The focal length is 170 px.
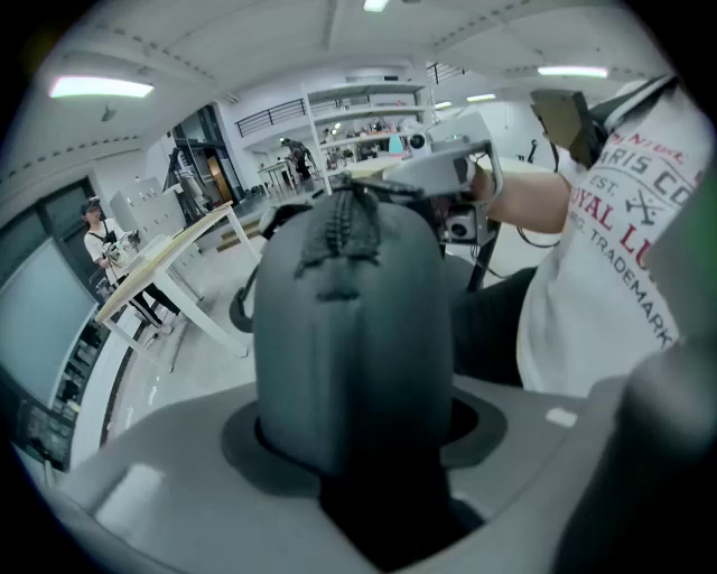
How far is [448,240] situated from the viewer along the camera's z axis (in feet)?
0.558

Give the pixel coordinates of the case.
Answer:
(346, 338)

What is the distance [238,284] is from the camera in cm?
138.7
